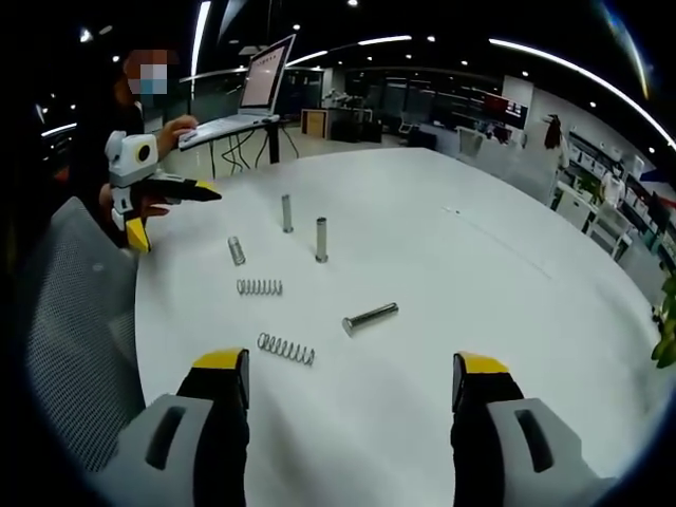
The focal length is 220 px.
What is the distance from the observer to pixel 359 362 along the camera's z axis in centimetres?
18.4

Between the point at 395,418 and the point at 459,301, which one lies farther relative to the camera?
the point at 459,301

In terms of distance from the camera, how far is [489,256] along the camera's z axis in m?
0.323

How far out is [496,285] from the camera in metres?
0.269

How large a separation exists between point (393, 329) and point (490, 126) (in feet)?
12.003

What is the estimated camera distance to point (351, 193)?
17.97 inches

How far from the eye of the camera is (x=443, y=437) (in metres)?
0.126

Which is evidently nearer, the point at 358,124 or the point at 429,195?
the point at 429,195

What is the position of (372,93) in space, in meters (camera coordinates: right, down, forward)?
(0.624, -3.945, 4.273)

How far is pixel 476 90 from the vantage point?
2777 mm

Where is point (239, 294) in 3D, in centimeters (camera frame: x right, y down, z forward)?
(-12.2, 4.1, 23.3)

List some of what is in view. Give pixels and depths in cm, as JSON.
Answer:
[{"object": "laptop", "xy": [265, 74], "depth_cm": 44.4}]

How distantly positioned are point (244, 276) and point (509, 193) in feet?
2.835

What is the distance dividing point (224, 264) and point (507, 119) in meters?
3.607

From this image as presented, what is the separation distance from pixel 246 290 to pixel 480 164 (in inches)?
49.27

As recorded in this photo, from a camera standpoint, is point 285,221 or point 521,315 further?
point 285,221

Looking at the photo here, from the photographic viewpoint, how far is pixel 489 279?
27.9 cm

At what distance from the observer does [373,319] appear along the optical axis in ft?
0.711
